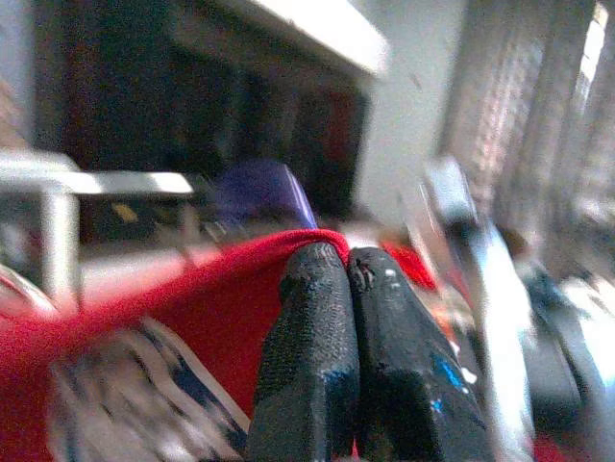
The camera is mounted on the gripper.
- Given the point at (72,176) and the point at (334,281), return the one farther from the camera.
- Comparing how far the point at (72,176) and the point at (334,281) are from the camera, the farther is the point at (72,176).
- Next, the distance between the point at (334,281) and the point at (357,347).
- The distance of the point at (334,281) from the point at (357,347) is about 0.5 inches.
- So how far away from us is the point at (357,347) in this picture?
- The point at (357,347) appears at a camera distance of 2.5 inches.
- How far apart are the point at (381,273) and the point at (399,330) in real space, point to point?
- Taking depth into account, the point at (381,273) and the point at (399,330) are 0.6 inches apart.
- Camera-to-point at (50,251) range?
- The point at (50,251) has a depth from the camera of 37.7 inches.
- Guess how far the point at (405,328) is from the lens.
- The point at (405,328) lies at roughly 2.5 inches from the camera.
